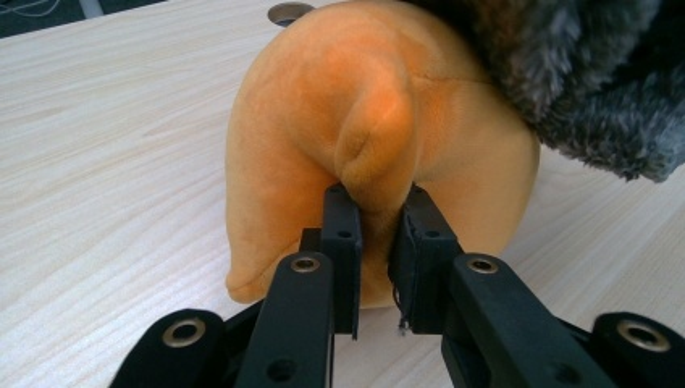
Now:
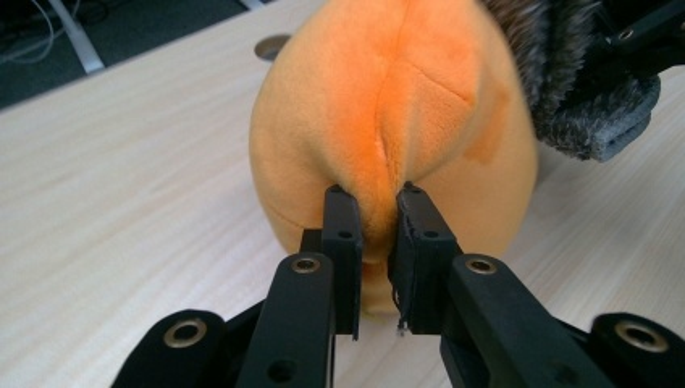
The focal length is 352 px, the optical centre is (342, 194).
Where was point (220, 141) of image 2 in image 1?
[222, 95]
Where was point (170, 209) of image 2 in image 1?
[161, 154]
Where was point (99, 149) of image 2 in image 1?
[94, 88]
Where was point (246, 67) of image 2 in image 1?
[258, 28]
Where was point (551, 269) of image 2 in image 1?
[548, 257]
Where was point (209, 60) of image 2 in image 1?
[219, 17]
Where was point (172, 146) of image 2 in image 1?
[171, 94]
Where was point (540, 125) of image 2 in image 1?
moved
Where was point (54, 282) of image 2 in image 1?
[29, 211]
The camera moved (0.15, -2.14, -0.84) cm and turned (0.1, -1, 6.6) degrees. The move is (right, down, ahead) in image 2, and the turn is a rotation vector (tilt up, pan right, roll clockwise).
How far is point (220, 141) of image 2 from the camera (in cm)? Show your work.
Match in image 1: (222, 95)
Lens distortion: small
Corrected for the turn = (222, 95) rotated by (-0.1, 1, -6.6) degrees = (218, 110)
Parallax in y = 110 - 141 = -31 px
Pixels from centre = 110 - 194 = -84 px
Depth = (focal length * move down - pixels from centre * move ahead) / parallax = (352 * (-2.14) - (-84) * (-0.84)) / (-31) = (-753.28 - 70.56) / (-31) = -823.84 / (-31) = 26.6 cm
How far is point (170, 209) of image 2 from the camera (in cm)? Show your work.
Match in image 1: (161, 154)
Lens distortion: small
Corrected for the turn = (161, 154) rotated by (-0.1, 1, -6.6) degrees = (165, 175)
Parallax in y = 175 - 209 = -34 px
Pixels from centre = 175 - 194 = -19 px
Depth = (focal length * move down - pixels from centre * move ahead) / parallax = (352 * (-2.14) - (-19) * (-0.84)) / (-34) = (-753.28 - 15.96) / (-34) = -769.24 / (-34) = 22.6 cm
